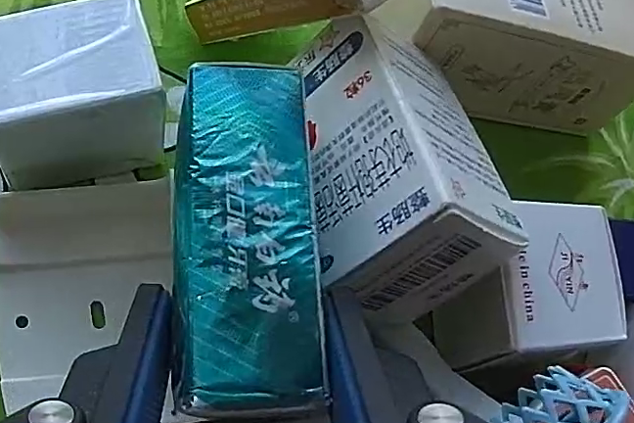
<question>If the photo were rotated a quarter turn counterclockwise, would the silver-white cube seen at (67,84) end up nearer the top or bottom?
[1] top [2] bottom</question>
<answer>[2] bottom</answer>
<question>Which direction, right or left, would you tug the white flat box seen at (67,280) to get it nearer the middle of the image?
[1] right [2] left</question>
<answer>[1] right</answer>
